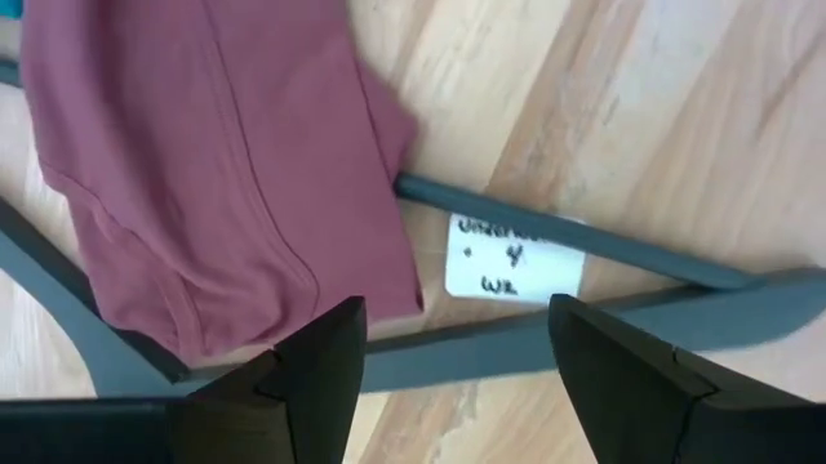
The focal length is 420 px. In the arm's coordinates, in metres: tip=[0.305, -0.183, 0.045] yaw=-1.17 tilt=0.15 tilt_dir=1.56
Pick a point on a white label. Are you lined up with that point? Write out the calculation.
White label: at (509, 266)
Where the gripper would land: (463, 243)
Error right in the image ≈ 0.018 m
Error up in the image ≈ -0.008 m
Image right, in the arm's axes = (cos(yaw), sin(yaw)) = (cos(-1.17), sin(-1.17)) = (0.390, -0.921)
Image up, in the arm's axes = (-sin(yaw), cos(yaw)) = (0.921, 0.390)
Move = error right × image right + error up × image up = 0.018 × (0.390, -0.921) + (-0.008) × (0.921, 0.390) = (0.000, -0.020) m
New position = tip + move = (0.305, -0.183) + (0.000, -0.020) = (0.305, -0.203) m
Distance to move = √(0.000² + (-0.020)²) = 0.02000 m
Lined up (within 0.02 m)? 0.02000 ≥ 0.02, so no
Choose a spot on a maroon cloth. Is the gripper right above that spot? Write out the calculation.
Maroon cloth: at (225, 133)
Where the gripper would land: (463, 243)
Error right in the image ≈ -0.099 m
Error up in the image ≈ 0.042 m
Image right, in the arm's axes = (cos(yaw), sin(yaw)) = (cos(-1.17), sin(-1.17)) = (0.390, -0.921)
Image up, in the arm's axes = (-sin(yaw), cos(yaw)) = (0.921, 0.390)
Move = error right × image right + error up × image up = -0.099 × (0.390, -0.921) + 0.042 × (0.921, 0.390) = (0.000, 0.108) m
New position = tip + move = (0.305, -0.183) + (0.000, 0.108) = (0.305, -0.075) m
Distance to move = √(0.000² + 0.108²) = 0.108 m
Lined up (within 0.02 m)? 0.108 ≥ 0.02, so no
